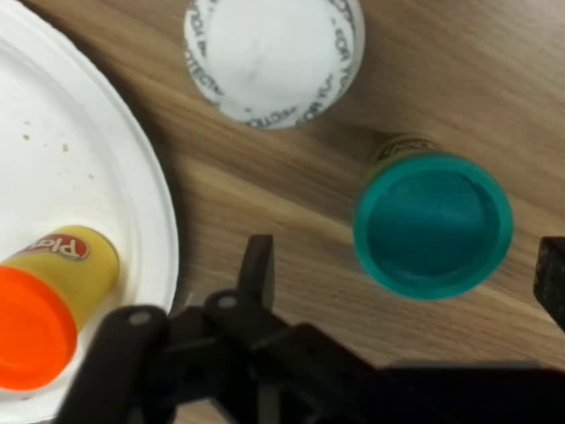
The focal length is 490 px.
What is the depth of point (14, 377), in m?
0.190
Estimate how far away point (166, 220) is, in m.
0.204
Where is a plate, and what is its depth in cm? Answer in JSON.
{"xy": [17, 152], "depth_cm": 21.4}
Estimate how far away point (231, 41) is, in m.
0.113
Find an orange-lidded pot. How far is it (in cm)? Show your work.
Location: (14, 308)
Endpoints: (9, 257), (61, 371)
Size in pixels = sqrt((61 - 9)^2 + (371 - 257)^2) = 125 px
Real size: about 4.7 cm
Distance from the camera = focal length * real size / size in pixels = 490 * 4.7 / 125 = 18.4 cm
